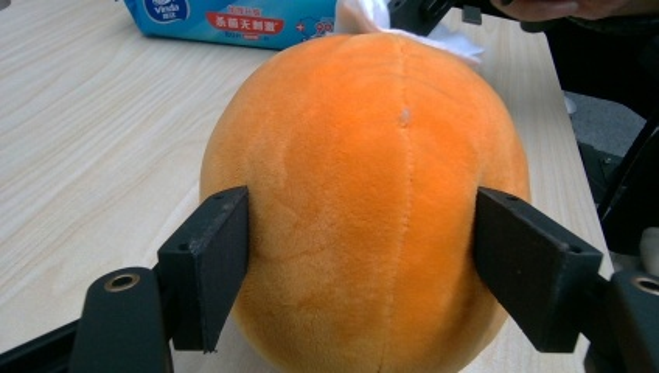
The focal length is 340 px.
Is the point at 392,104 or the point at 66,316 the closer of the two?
the point at 392,104

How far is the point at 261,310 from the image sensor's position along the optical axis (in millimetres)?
86

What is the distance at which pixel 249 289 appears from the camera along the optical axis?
8.8 cm

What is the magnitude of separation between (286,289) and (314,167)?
0.030 meters

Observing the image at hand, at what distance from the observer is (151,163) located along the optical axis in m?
0.196

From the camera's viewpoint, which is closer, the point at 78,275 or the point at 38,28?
the point at 78,275

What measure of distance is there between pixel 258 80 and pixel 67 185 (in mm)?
145

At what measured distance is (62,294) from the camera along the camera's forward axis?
0.471 feet

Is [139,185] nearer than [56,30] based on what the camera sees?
Yes

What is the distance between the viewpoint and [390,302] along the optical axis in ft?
0.249

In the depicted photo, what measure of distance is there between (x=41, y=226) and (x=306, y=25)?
8.69 inches

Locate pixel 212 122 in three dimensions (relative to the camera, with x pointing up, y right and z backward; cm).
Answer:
(4.3, -7.8, -22.5)

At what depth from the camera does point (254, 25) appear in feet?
0.888

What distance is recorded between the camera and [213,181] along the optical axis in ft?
0.321

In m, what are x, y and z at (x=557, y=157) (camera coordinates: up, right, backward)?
(0.020, 0.160, -0.235)

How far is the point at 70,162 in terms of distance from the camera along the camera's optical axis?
0.626ft

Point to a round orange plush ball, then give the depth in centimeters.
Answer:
(366, 202), 7.7 centimeters

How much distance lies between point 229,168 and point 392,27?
0.310ft
